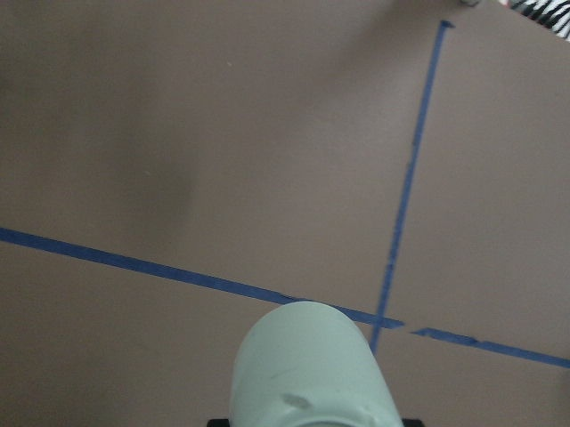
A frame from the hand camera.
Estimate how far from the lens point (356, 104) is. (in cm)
44.4cm

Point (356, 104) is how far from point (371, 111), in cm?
2.0cm

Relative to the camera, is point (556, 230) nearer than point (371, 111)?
no

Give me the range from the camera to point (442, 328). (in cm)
46.2cm

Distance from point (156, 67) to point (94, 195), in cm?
12.4cm

